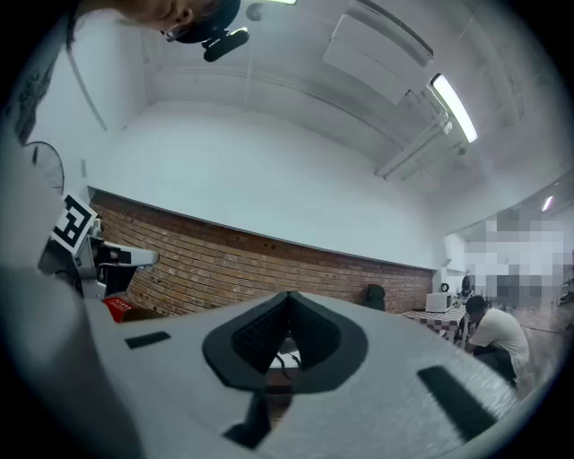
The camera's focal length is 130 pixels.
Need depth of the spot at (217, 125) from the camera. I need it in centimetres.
130.9 cm or so.

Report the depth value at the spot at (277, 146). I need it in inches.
It's roughly 56.4 in from the lens.

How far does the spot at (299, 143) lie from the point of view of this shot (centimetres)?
It's roughly 155.1 cm from the lens.

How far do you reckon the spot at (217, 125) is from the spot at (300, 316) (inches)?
Just about 78.7 in.

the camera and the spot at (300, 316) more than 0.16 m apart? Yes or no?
No

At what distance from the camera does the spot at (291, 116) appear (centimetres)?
161.3 cm from the camera.

